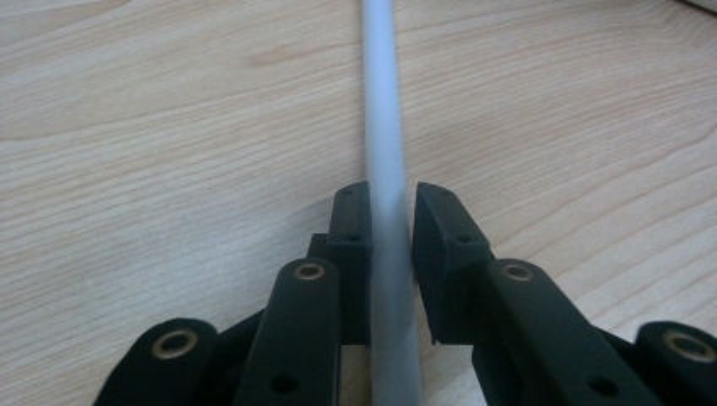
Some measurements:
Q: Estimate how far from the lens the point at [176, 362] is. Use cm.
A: 5.4 cm.
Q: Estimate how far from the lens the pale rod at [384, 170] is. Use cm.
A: 10.0 cm.
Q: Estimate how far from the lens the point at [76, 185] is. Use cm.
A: 11.8 cm.
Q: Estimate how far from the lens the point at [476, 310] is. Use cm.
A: 7.2 cm.
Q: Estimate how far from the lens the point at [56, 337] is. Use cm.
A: 10.0 cm.
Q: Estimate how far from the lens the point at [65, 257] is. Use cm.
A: 10.8 cm.
